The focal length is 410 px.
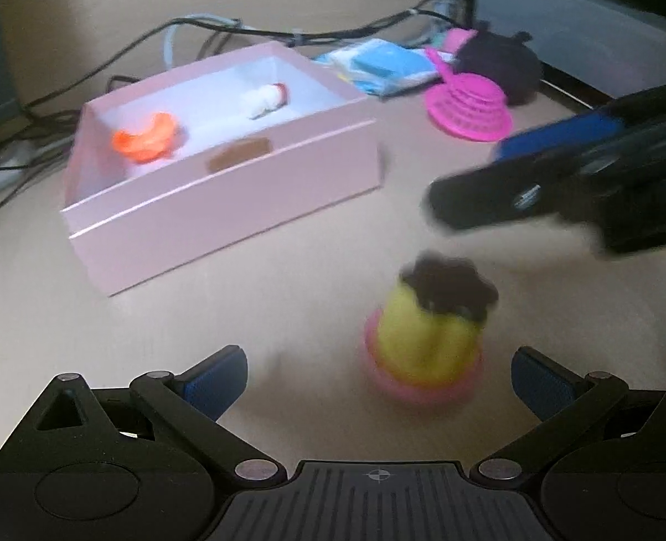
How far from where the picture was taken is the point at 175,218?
0.731 feet

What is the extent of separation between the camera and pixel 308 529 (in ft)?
0.162

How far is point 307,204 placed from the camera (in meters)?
0.261

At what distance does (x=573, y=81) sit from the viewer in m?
0.322

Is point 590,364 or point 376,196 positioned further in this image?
point 376,196

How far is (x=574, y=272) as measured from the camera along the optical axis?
20.8 centimetres

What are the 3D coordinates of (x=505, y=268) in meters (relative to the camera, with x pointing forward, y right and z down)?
(0.217, 0.095, 0.000)

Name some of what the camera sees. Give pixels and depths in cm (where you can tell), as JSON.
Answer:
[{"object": "pink box", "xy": [222, 193], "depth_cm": 22.7}, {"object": "pudding toy", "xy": [434, 329]}, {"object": "orange toy", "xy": [146, 139], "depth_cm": 33.0}]

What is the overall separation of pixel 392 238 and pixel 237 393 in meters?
0.145

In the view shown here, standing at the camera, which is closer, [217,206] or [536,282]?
[536,282]

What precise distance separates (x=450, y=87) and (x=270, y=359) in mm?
267

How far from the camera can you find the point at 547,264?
8.45 inches

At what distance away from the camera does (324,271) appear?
0.230 metres

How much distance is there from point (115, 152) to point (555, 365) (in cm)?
37.0

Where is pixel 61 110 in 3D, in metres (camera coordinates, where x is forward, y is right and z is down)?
(0.398, -0.337, -0.186)

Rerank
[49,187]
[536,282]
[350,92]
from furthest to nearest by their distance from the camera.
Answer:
1. [49,187]
2. [350,92]
3. [536,282]

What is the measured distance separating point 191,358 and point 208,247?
0.076 metres

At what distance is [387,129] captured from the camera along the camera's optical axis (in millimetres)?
339
